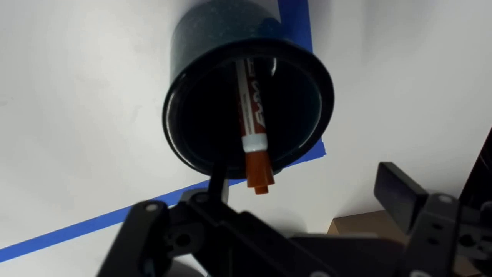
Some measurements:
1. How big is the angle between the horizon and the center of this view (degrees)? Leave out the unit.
48
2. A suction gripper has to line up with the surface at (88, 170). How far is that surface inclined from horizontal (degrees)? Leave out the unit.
0
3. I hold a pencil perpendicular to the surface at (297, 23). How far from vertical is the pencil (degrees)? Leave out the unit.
3
